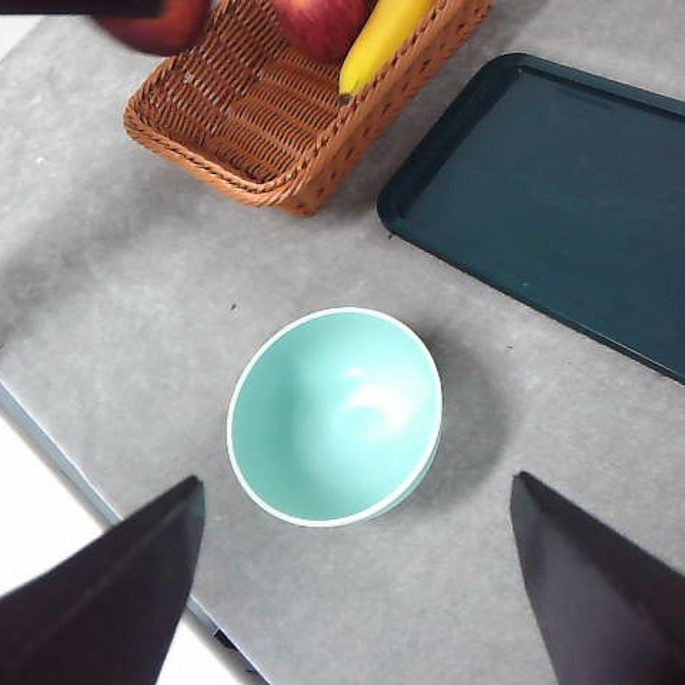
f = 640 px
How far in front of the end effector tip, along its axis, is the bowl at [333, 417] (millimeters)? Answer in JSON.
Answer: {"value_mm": 241}
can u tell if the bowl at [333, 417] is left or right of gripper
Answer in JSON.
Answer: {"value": "left"}
